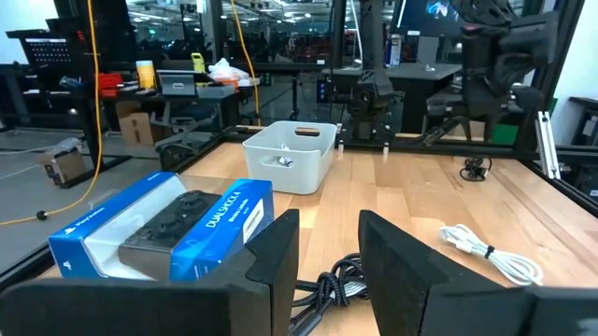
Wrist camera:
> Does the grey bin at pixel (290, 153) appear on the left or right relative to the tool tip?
left
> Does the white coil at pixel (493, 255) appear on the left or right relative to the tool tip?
right
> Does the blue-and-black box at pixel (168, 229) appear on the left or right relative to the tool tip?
left
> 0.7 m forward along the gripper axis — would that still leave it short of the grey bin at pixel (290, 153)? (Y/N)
N.
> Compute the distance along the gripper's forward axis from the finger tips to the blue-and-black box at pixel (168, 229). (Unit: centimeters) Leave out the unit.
19.4
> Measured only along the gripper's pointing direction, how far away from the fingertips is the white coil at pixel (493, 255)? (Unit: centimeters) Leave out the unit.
20.8
